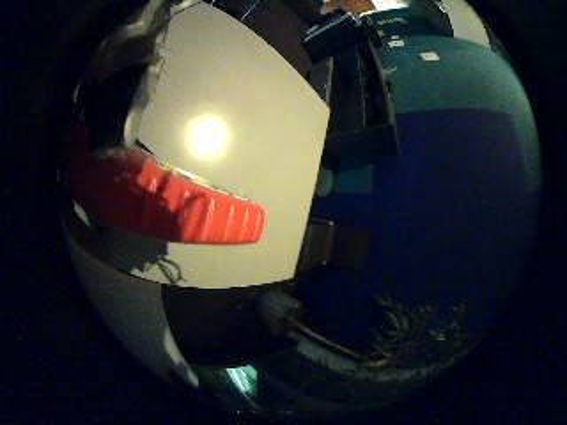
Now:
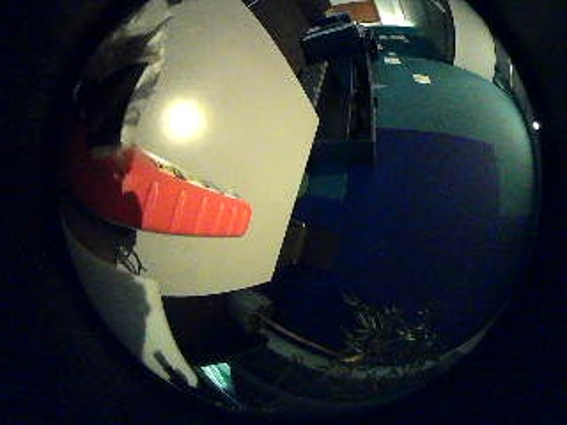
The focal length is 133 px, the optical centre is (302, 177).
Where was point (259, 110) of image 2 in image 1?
[261, 105]
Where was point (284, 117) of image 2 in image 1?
[289, 110]
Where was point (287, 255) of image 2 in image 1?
[316, 256]
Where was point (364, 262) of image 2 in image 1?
[396, 259]
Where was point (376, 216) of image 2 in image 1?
[406, 207]
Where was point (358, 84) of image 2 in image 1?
[367, 72]
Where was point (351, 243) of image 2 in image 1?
[382, 239]
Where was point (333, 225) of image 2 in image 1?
[362, 221]
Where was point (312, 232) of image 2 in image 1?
[340, 231]
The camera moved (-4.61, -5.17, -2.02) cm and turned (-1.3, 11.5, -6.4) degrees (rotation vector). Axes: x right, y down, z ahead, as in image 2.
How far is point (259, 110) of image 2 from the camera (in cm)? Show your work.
Match in image 1: (261, 105)
Lens distortion: too large to triangulate
Depth ≈ 36.7 cm
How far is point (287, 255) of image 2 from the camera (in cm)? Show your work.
Match in image 1: (316, 256)
Lens distortion: too large to triangulate
Depth ≈ 112.6 cm
